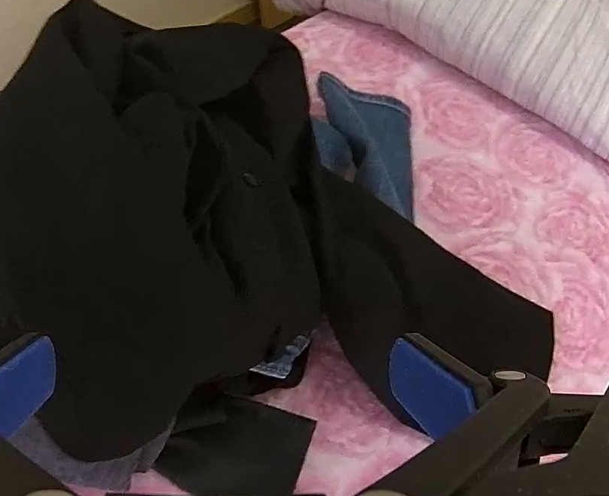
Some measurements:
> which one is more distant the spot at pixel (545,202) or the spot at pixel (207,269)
the spot at pixel (545,202)
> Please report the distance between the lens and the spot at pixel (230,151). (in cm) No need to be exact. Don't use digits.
thirty-five centimetres
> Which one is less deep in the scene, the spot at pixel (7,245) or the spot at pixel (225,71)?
the spot at pixel (7,245)
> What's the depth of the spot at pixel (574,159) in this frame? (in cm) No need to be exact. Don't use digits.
seventy-three centimetres
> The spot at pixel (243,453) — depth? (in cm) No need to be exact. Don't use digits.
forty-seven centimetres
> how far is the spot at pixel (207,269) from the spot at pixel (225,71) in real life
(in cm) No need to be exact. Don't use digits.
twenty-one centimetres
